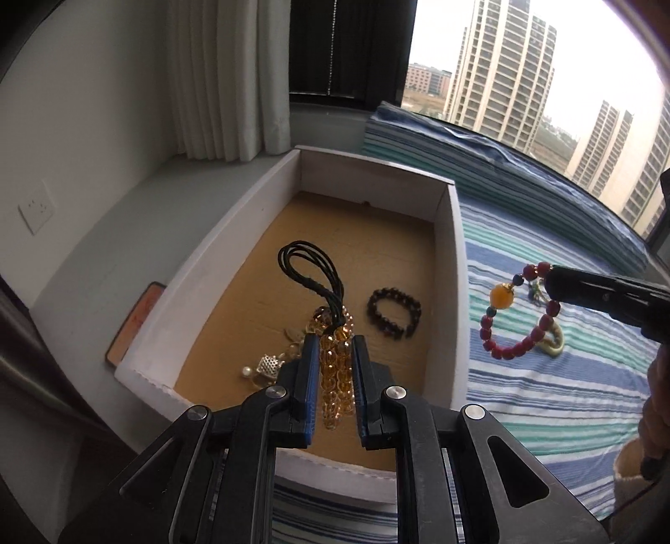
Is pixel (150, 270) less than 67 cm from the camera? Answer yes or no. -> yes
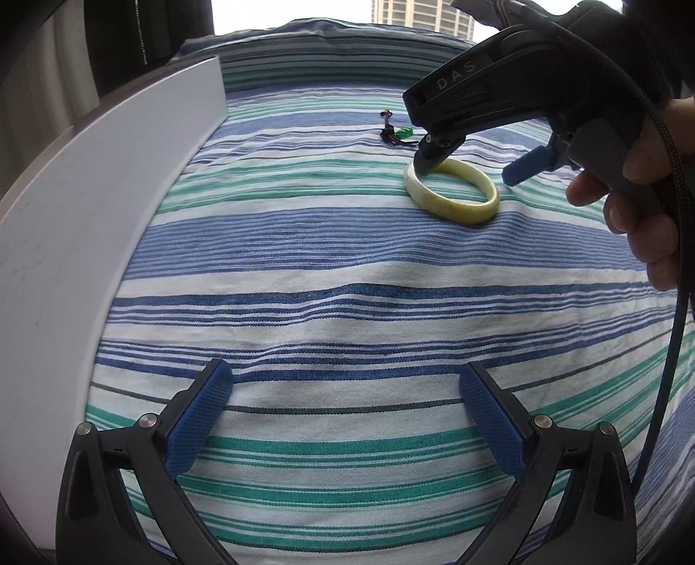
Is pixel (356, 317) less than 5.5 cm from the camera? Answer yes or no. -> no
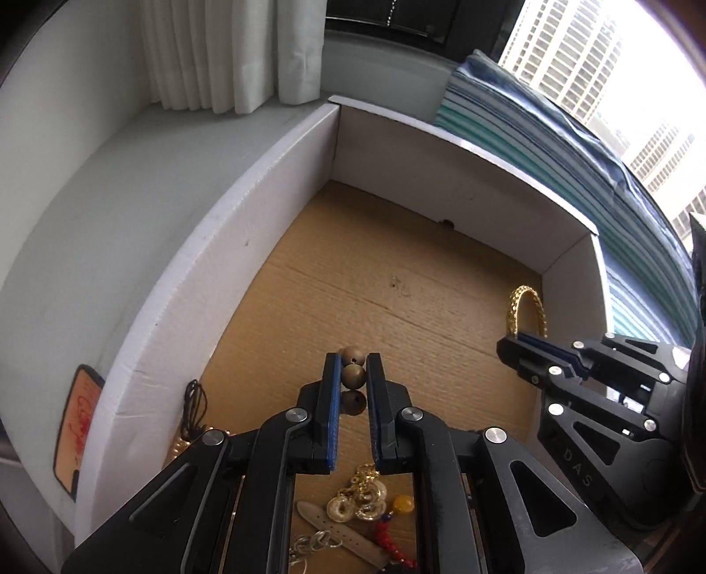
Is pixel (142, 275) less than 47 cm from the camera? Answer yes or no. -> yes
